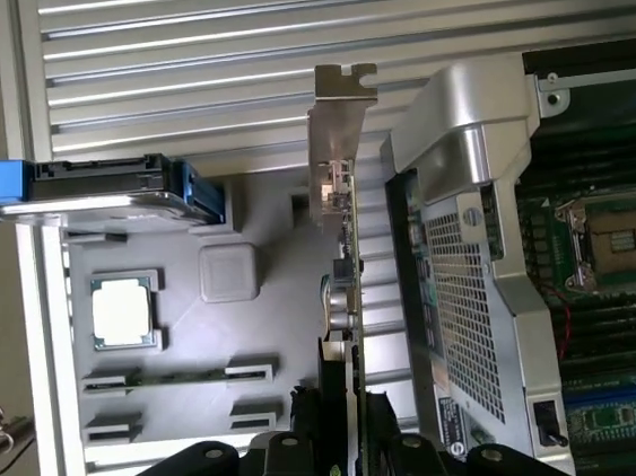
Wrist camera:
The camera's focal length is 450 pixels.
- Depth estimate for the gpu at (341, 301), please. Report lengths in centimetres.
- Approximately 14.7 centimeters.
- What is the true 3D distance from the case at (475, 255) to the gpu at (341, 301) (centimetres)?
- Around 11.4 centimeters, point to point.
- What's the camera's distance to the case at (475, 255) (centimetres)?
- Maybe 23.3 centimeters.
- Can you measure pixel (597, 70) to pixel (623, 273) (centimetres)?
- The distance is about 21.4 centimeters.
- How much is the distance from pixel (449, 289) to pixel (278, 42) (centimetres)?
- ~24.7 centimeters
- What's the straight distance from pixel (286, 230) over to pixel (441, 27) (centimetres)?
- approx 22.0 centimeters
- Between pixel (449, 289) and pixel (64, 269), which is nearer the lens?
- That's pixel (449, 289).
